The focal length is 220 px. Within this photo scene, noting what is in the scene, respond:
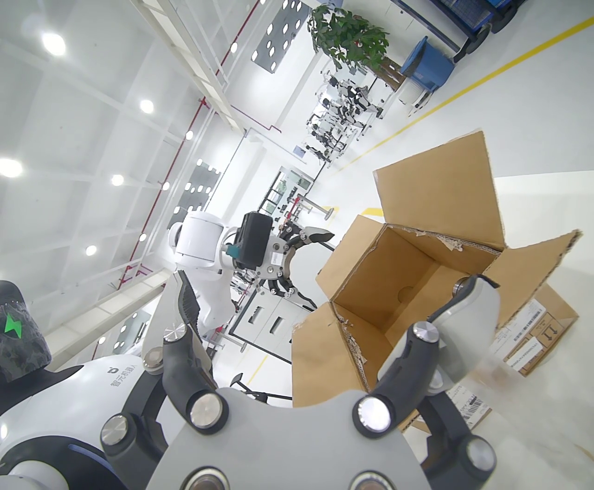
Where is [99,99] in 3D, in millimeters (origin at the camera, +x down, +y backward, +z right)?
(-1512, -2416, -2421)

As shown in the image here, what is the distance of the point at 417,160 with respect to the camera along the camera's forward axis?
13.08 inches

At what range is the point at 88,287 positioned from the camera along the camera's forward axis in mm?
3522

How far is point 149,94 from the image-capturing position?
3029 millimetres

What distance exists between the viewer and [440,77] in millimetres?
2827

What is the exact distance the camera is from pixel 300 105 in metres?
4.757

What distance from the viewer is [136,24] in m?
2.377

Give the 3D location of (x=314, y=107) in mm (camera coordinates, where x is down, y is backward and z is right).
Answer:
(-2561, -4754, 169)

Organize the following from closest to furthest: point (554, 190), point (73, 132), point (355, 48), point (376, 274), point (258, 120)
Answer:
point (554, 190)
point (376, 274)
point (73, 132)
point (355, 48)
point (258, 120)

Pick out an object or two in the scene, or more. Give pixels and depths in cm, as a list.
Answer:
- flat labelled package (533, 324): 28.3 cm
- box (403, 278): 53.9 cm

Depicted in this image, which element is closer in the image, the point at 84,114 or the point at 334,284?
the point at 334,284

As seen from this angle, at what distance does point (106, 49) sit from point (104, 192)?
1.830 metres

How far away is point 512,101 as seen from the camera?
4.981 ft

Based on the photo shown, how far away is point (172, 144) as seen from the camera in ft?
12.943

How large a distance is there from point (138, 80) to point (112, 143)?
2.932ft

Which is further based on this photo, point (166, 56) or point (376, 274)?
point (166, 56)

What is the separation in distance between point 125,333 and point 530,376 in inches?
242.10

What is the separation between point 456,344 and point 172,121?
4.676 meters
